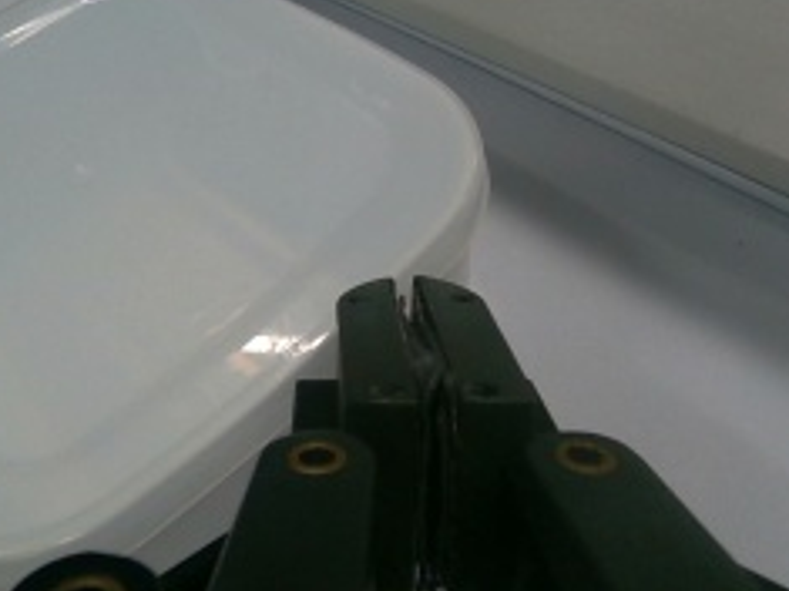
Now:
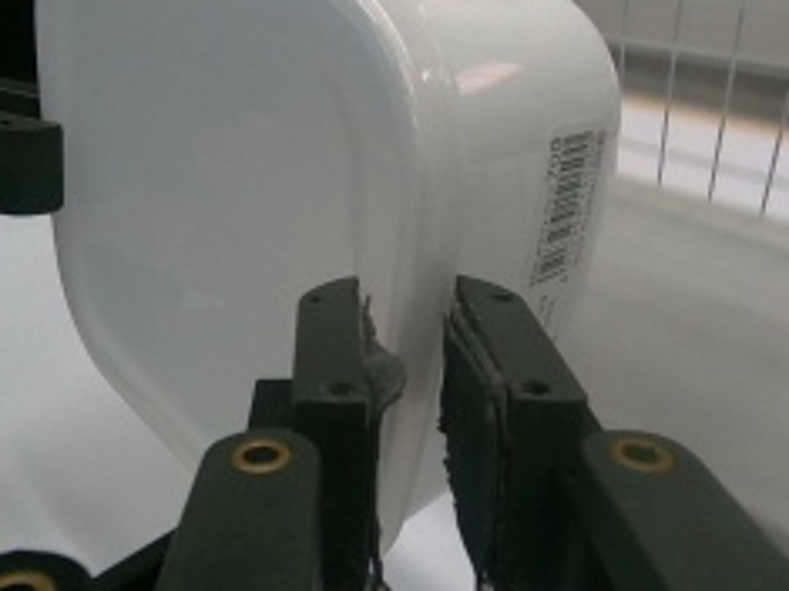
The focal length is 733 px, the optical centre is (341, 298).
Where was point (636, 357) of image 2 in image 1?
out of view
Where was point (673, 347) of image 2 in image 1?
out of view
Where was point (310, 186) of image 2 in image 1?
out of view
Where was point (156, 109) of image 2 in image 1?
out of view
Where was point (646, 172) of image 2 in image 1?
out of view
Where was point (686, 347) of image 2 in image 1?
out of view
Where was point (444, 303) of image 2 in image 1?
moved
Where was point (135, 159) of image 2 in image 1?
out of view
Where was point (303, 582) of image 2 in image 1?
on the gripper
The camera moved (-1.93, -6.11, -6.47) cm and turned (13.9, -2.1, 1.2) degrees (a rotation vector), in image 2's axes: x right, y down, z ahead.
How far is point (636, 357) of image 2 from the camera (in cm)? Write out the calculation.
In image 1: out of view, so can't triangulate
Depth by eye ~ 29.0 cm
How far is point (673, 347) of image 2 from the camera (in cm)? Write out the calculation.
In image 1: out of view, so can't triangulate
Depth by eye ~ 29.0 cm
